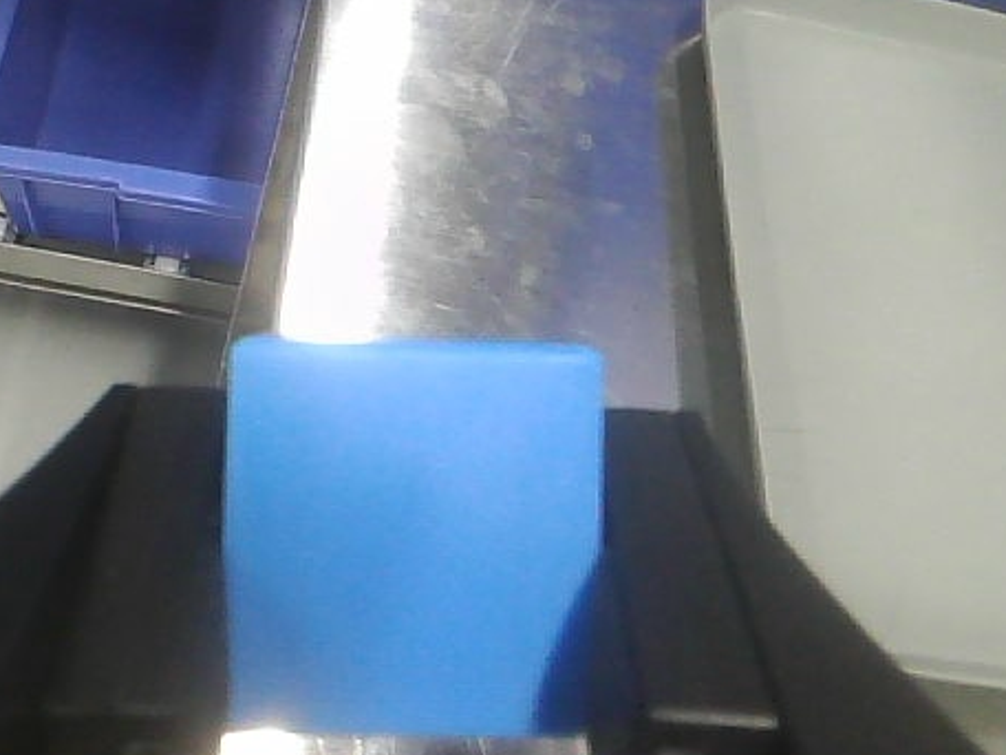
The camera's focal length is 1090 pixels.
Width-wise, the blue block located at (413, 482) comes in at 3 centimeters.
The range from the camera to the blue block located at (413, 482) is 10 centimeters.
